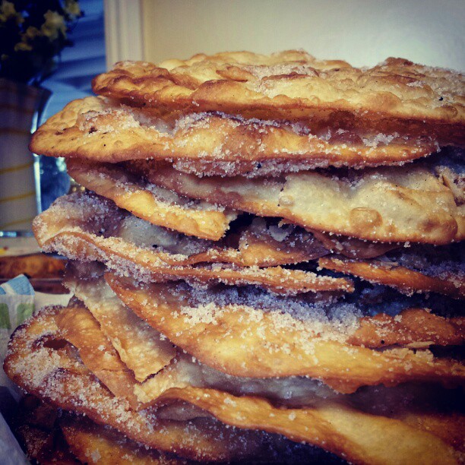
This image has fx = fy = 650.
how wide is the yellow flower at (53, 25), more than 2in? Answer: No.
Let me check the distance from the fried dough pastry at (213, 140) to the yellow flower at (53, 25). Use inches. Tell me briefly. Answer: Somewhere around 17.7in.
